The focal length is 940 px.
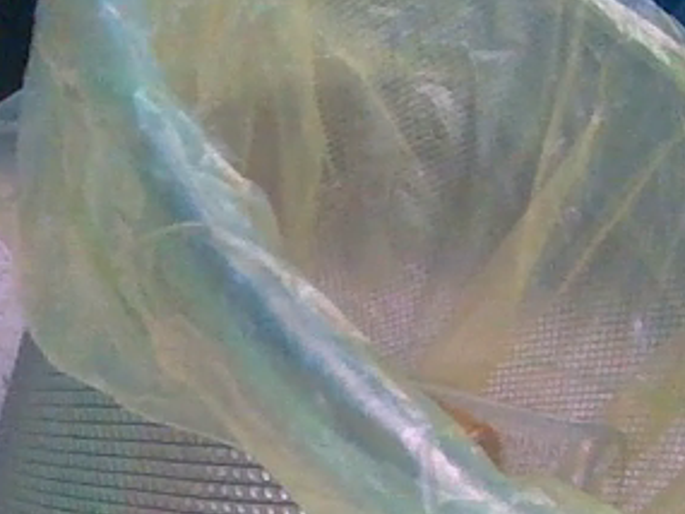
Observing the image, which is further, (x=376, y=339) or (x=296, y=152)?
(x=376, y=339)

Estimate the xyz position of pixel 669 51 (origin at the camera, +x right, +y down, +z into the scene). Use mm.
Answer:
(112, -70, 325)

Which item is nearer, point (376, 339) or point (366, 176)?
point (366, 176)

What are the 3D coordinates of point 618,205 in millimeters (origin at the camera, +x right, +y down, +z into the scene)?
(100, -18, 342)

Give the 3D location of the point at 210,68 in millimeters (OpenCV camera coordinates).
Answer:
(-40, -56, 287)

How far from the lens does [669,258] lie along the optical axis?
0.337 m

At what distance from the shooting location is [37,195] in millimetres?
176

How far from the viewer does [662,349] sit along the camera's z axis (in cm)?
34.1

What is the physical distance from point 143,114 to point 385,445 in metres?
0.061

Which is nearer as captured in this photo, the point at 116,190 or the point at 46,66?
the point at 116,190

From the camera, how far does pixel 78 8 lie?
0.160 metres

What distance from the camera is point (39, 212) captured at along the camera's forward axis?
175 mm

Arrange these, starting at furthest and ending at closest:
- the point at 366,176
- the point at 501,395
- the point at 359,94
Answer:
1. the point at 501,395
2. the point at 366,176
3. the point at 359,94

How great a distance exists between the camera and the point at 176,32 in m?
0.259

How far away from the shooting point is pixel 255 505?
0.533ft

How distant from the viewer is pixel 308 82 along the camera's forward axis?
1.043ft

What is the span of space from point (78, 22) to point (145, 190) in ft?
0.129

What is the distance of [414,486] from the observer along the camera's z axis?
0.395 feet

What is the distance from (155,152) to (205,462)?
0.199 feet

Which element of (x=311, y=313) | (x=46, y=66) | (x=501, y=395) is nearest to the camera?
(x=311, y=313)

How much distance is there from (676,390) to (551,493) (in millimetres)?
230

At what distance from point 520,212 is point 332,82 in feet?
0.293

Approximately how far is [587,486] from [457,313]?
87 millimetres
